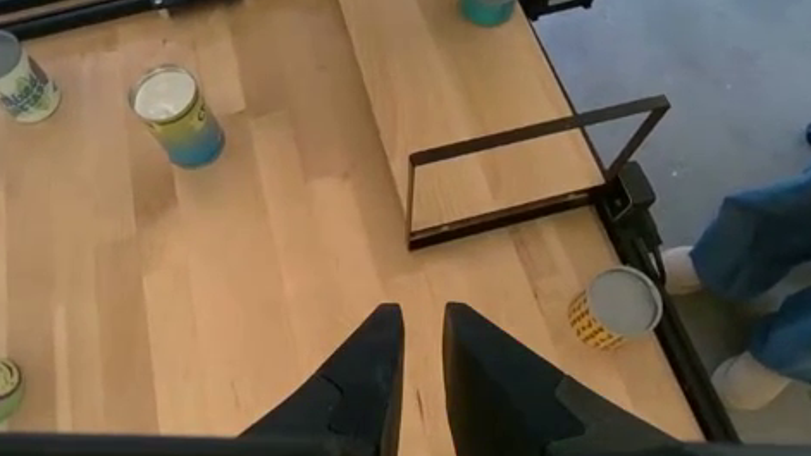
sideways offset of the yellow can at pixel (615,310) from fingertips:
right 206 mm
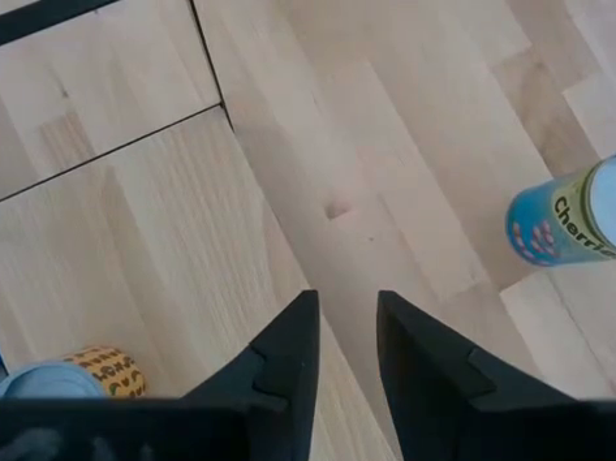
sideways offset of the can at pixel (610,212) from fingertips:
right 170 mm
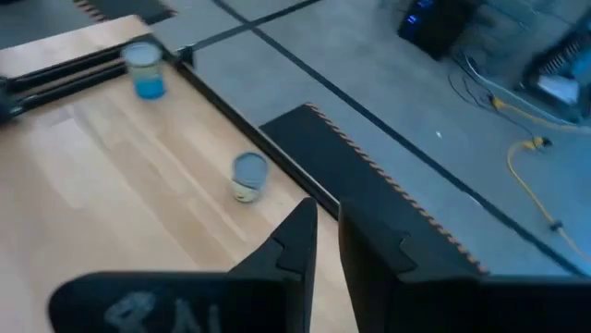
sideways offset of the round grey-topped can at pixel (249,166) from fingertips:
left 93 mm
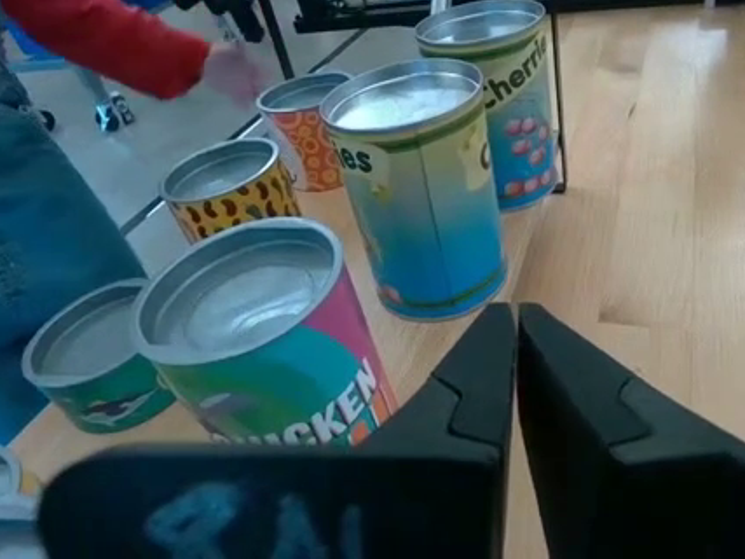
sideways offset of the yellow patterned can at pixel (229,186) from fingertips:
left 129 mm
